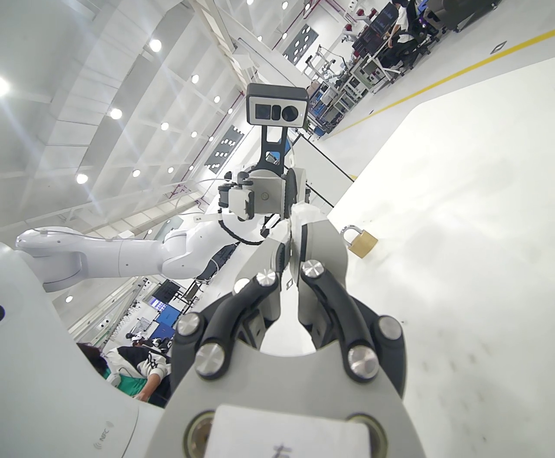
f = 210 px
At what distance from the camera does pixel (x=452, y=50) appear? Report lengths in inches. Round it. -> 96
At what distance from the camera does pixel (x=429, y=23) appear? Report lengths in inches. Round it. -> 116
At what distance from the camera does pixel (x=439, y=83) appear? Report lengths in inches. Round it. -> 86
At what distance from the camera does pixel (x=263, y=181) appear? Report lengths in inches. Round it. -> 9
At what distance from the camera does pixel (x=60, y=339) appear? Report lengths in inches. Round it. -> 12
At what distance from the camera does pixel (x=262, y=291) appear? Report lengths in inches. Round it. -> 3
